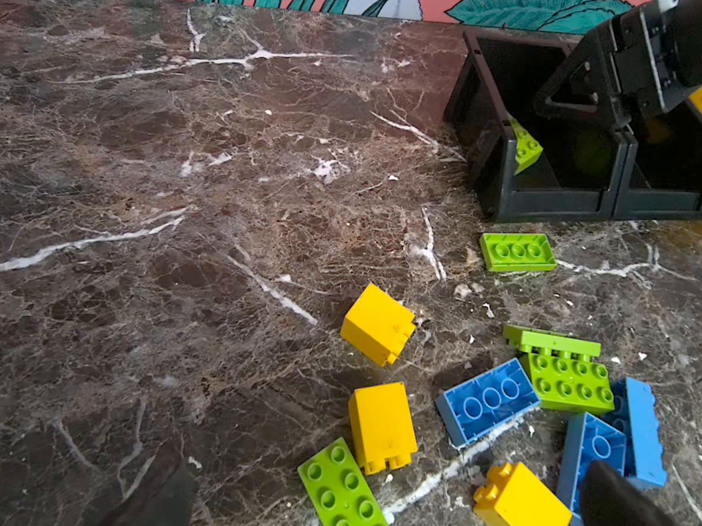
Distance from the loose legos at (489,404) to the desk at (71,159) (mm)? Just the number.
367

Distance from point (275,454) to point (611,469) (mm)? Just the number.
209

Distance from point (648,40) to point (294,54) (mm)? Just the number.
336

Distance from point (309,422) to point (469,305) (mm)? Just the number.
152

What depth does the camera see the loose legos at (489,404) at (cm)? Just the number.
27.4

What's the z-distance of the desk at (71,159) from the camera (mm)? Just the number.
335

